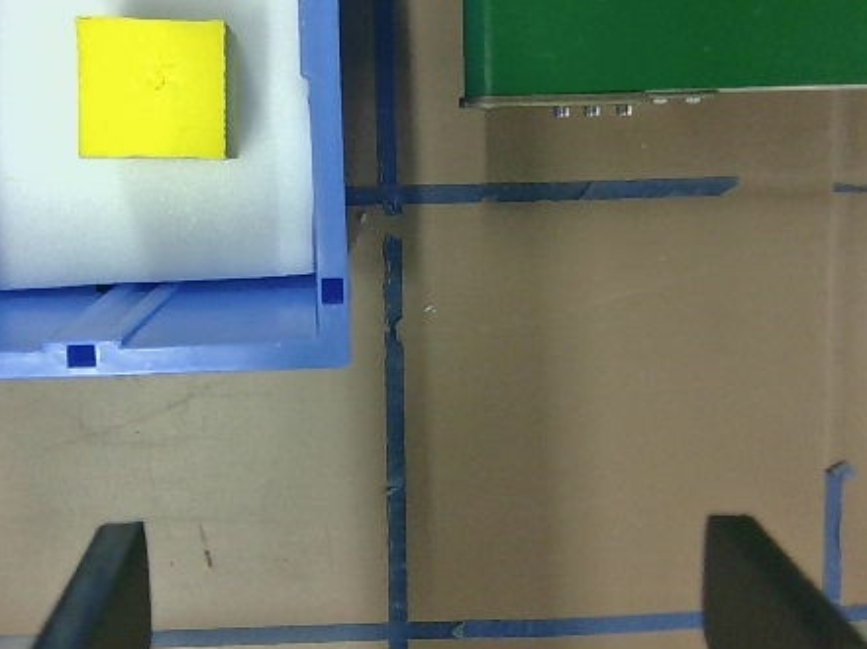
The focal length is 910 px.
<question>Find the true width of the yellow block at x=150, y=75.</question>
<answer>~2.4in</answer>
